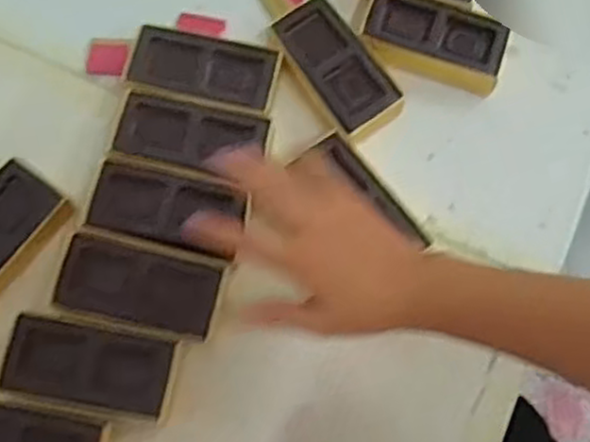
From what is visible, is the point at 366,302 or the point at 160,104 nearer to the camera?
the point at 366,302

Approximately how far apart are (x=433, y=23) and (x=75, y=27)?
11.64 inches

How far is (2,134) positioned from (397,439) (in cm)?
37.8

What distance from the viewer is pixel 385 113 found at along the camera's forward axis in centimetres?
57.0

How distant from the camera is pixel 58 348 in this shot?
0.511m

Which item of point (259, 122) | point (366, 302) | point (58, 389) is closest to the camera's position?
point (366, 302)

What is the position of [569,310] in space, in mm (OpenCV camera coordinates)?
(144, 46, 390)

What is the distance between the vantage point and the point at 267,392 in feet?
1.720

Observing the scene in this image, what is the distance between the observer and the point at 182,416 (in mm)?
511

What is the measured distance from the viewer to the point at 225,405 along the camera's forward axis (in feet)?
1.701

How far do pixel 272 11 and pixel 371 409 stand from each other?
1.080ft

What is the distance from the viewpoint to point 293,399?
1.723 ft

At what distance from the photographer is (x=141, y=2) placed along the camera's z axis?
0.627 m

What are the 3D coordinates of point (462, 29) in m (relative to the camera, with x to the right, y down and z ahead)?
(0.133, -0.152, 0.586)

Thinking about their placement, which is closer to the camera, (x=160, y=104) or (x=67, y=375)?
(x=67, y=375)

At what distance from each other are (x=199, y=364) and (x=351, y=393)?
108mm

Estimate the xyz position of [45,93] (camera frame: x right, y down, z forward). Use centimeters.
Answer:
(-20.0, -10.3, 60.2)

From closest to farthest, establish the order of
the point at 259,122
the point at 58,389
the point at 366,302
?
the point at 366,302 → the point at 58,389 → the point at 259,122

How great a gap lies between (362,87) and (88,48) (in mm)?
228

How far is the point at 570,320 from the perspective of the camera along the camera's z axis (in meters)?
0.389

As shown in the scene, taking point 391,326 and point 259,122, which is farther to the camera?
point 259,122

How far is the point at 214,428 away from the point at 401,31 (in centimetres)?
33.0

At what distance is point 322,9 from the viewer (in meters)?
0.578
